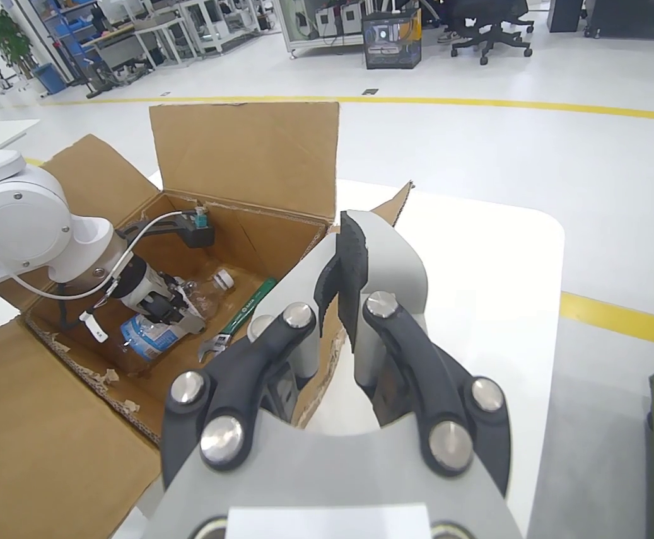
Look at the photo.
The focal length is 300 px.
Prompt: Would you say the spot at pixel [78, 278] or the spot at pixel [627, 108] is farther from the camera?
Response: The spot at pixel [627, 108] lies farther out.

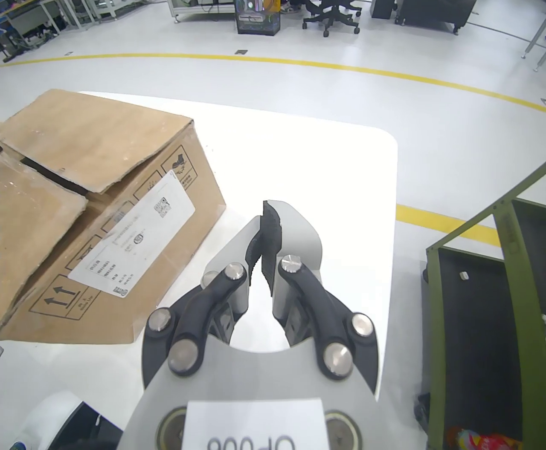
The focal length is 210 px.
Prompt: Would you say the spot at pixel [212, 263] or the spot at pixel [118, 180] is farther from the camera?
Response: The spot at pixel [118, 180] lies farther out.

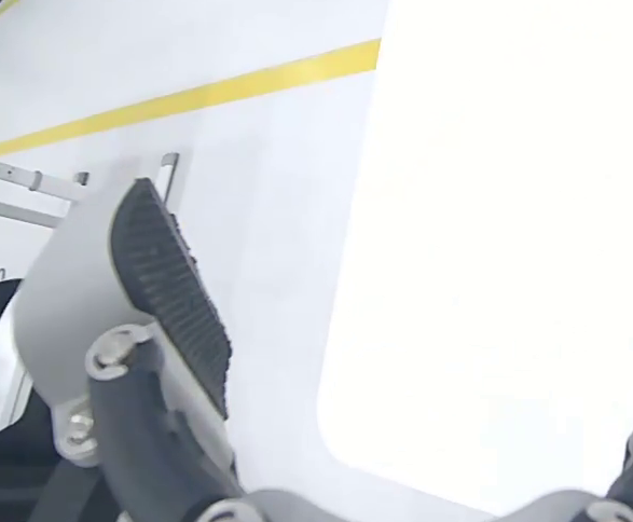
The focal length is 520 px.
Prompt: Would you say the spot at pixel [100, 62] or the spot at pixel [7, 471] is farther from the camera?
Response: The spot at pixel [100, 62] lies farther out.

